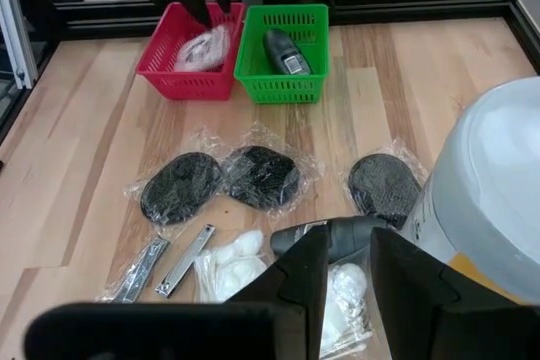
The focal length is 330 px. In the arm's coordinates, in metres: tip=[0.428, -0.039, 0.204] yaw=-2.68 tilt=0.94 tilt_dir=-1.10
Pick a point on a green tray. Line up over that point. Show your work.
Green tray: at (301, 20)
Going straight down, the gripper lands at: (335, 330)
Error right in the image ~ -0.039 m
Error up in the image ~ 0.406 m
Image right, in the arm's axes = (cos(yaw), sin(yaw)) = (cos(-2.68), sin(-2.68)) = (-0.895, -0.445)
Image up, in the arm's axes = (-sin(yaw), cos(yaw)) = (0.445, -0.895)
Move = error right * image right + error up * image up = -0.039 * (-0.895, -0.445) + 0.406 * (0.445, -0.895) = (0.216, -0.346) m
Target = tip + move = (0.428, -0.039) + (0.216, -0.346) = (0.644, -0.385) m
Length of the move = sqrt(0.216**2 + (-0.346)**2) = 0.408 m
Lined up already (within 0.02 m)? 0.408 >= 0.02, so no
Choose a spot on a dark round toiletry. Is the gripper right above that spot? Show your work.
Dark round toiletry: at (183, 185)
Going straight down, the gripper lands at: (335, 330)
Error right in the image ~ -0.167 m
Error up in the image ~ 0.152 m
Image right, in the arm's axes = (cos(yaw), sin(yaw)) = (cos(-2.68), sin(-2.68)) = (-0.895, -0.445)
Image up, in the arm's axes = (-sin(yaw), cos(yaw)) = (0.445, -0.895)
Move = error right * image right + error up * image up = -0.167 * (-0.895, -0.445) + 0.152 * (0.445, -0.895) = (0.217, -0.062) m
Target = tip + move = (0.428, -0.039) + (0.217, -0.062) = (0.645, -0.101) m
Length of the move = sqrt(0.217**2 + (-0.062)**2) = 0.226 m
Lined up (within 0.02 m)? 0.226 >= 0.02, so no
